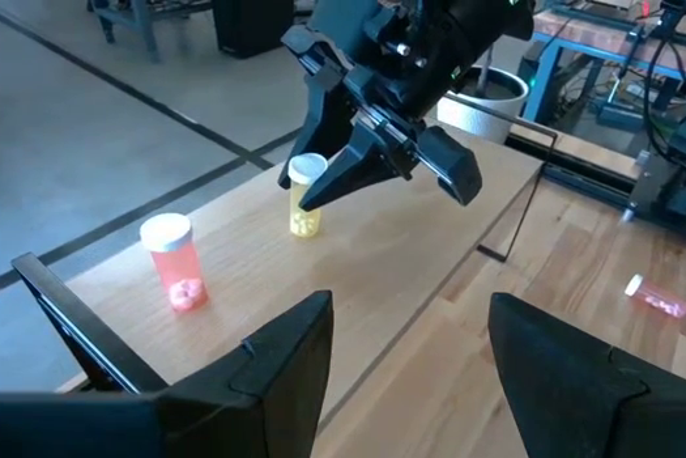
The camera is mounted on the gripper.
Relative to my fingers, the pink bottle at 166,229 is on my left.
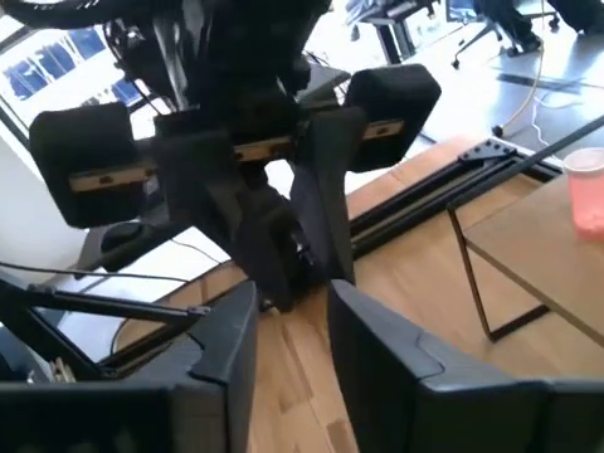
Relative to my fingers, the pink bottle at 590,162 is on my right.
